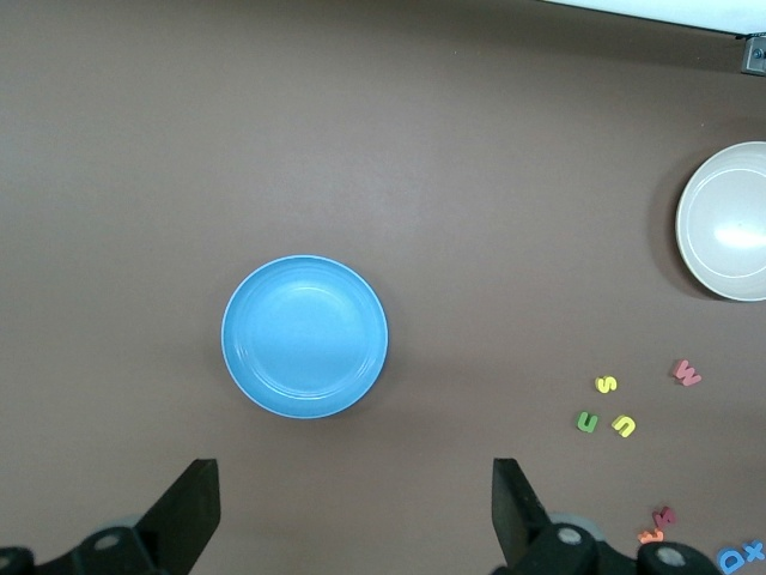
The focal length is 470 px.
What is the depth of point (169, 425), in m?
0.58
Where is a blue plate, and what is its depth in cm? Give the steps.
Position in the image: (304, 330)
Endpoints: (222, 336), (387, 336)
Size in pixels = 387 - 222 = 165 px
Physical size ≈ 19.7 cm
Depth = focal length * physical size / size in pixels = 470 * 19.7 / 165 = 56.1 cm
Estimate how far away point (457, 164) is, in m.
0.57
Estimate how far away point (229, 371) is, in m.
0.58
